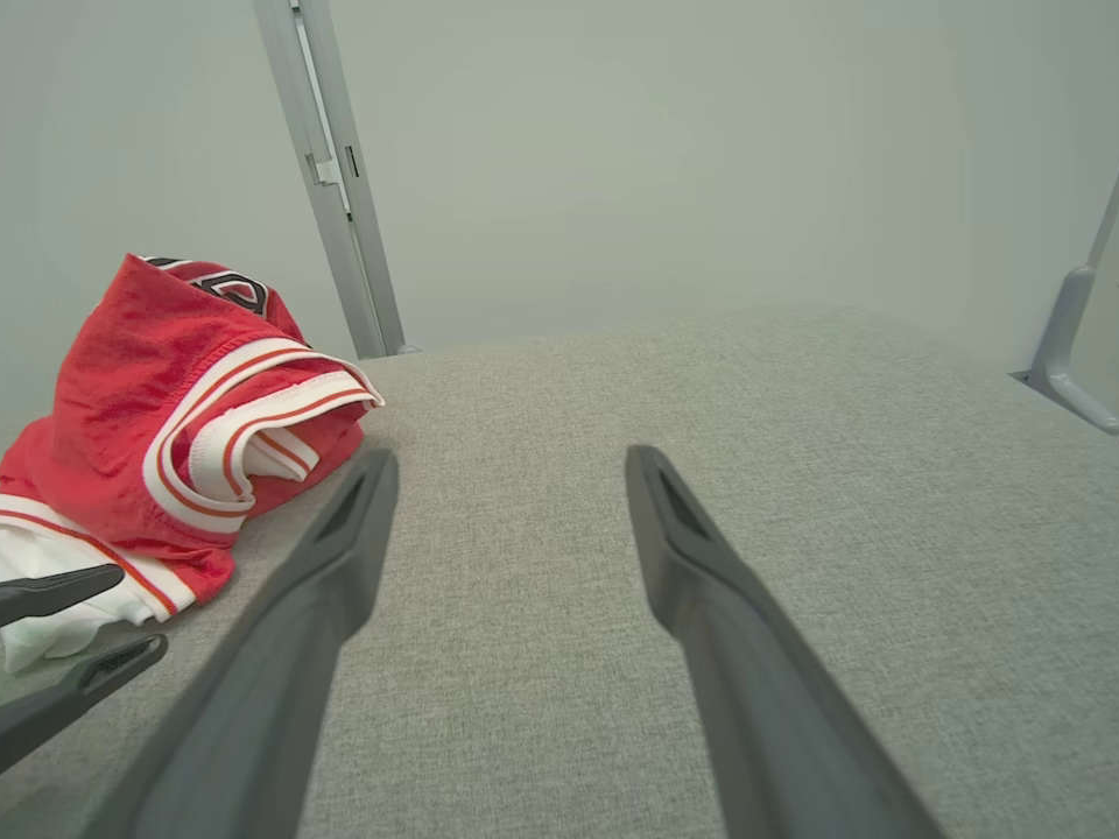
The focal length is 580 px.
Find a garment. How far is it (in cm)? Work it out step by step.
Position in the image: (197, 427)
Edge pixels: (55, 398), (232, 565)
Size in the image = sqrt((232 - 55)^2 + (565 - 398)^2) = 243 px
Physical size: about 11.6 cm
Depth = focal length * physical size / size in the image = 580 * 11.6 / 243 = 27.7 cm
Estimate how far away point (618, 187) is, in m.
0.709
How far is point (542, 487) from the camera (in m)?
0.298
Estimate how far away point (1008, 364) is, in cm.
84.1
